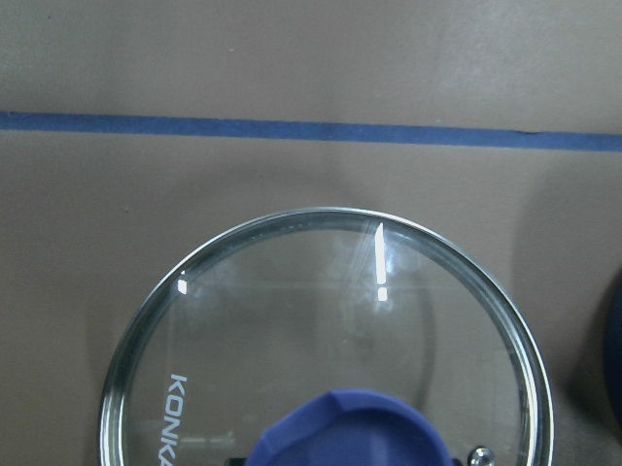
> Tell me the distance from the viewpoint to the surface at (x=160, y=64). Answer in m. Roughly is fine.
0.25 metres
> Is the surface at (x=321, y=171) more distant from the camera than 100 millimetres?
Yes
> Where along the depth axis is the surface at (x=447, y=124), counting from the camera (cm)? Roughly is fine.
25 centimetres
